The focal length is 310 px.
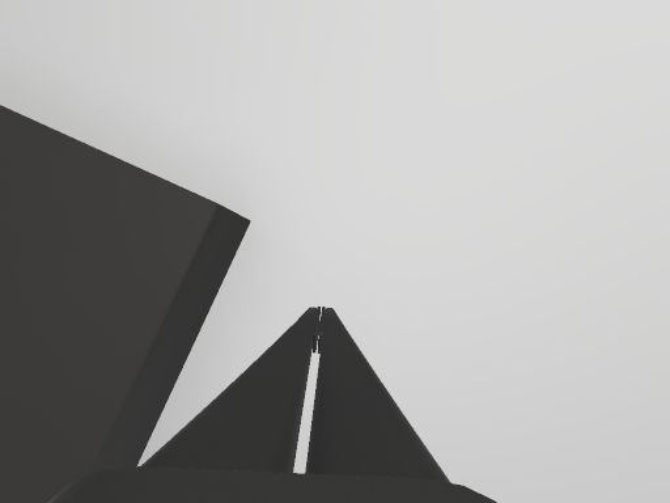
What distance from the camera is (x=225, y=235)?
0.441 feet

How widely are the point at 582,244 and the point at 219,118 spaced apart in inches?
7.82

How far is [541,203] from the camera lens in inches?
6.40

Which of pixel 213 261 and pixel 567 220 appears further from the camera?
pixel 567 220

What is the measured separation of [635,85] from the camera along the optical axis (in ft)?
0.543

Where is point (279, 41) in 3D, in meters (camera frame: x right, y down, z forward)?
(-0.029, -0.110, 0.165)

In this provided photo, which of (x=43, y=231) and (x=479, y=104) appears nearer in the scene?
(x=43, y=231)

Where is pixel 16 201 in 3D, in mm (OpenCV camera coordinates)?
(-114, -18, 113)

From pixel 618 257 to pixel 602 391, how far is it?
0.224 ft

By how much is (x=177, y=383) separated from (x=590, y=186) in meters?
0.234

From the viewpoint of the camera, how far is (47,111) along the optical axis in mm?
162

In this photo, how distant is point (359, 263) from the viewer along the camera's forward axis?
0.161m

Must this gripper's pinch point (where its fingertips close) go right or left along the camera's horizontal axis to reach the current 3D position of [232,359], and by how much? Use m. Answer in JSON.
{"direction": "left", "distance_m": 0.046}

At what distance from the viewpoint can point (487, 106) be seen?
16.4 cm

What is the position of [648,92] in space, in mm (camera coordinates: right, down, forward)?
(165, -84, 165)

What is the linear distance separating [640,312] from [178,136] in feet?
0.832

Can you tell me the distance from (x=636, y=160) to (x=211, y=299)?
0.751ft

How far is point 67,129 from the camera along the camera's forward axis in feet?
0.531

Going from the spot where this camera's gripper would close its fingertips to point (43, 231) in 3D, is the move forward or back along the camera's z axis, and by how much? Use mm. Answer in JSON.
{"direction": "back", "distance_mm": 25}

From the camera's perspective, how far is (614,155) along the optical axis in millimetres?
164

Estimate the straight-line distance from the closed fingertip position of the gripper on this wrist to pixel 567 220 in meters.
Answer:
0.136

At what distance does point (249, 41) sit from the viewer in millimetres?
164

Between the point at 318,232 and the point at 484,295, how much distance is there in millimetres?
91

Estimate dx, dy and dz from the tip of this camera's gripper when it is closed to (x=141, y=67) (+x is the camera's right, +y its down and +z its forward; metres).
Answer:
(-0.094, -0.123, 0.026)
